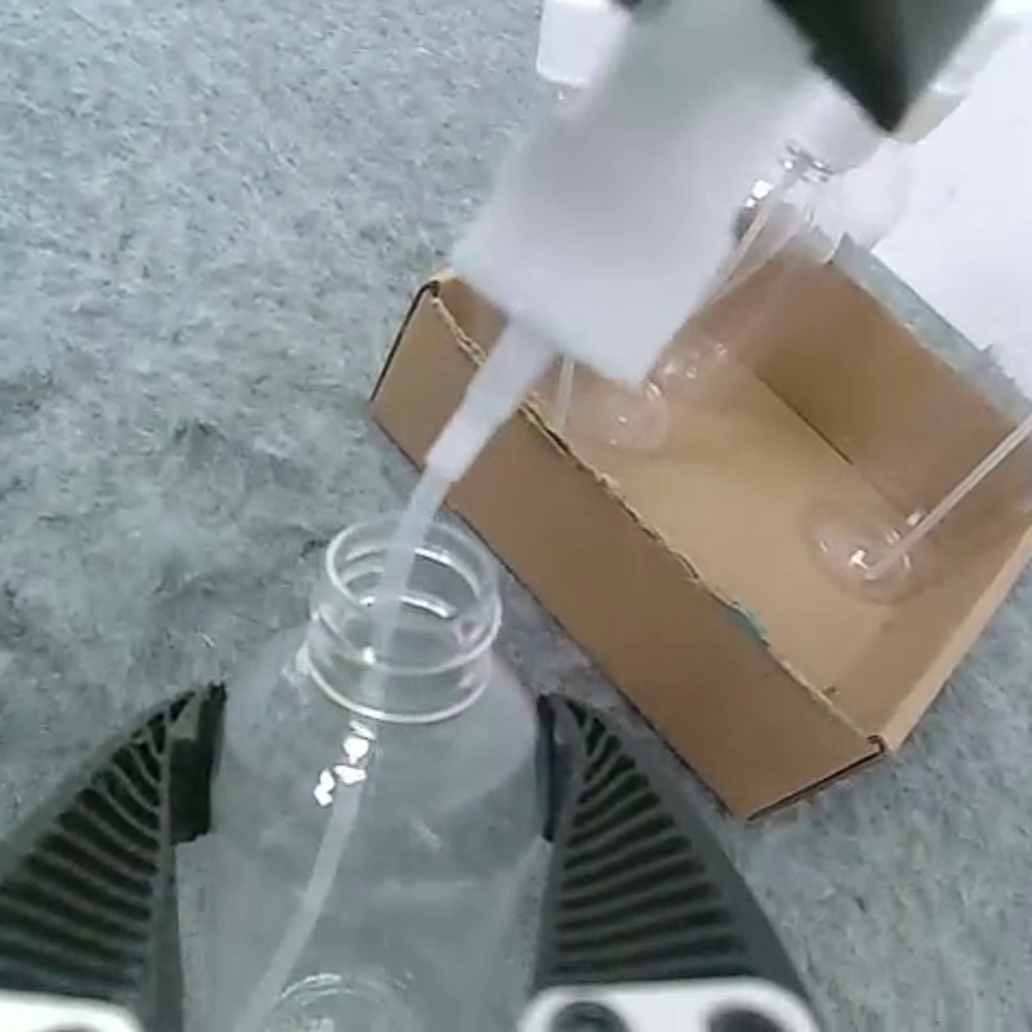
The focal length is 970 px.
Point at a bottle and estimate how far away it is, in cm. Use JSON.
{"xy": [377, 815], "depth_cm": 12.8}
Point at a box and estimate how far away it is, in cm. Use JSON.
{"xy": [783, 678], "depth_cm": 24.8}
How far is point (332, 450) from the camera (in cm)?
30.0
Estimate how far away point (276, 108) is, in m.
0.386
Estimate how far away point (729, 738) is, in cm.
26.6
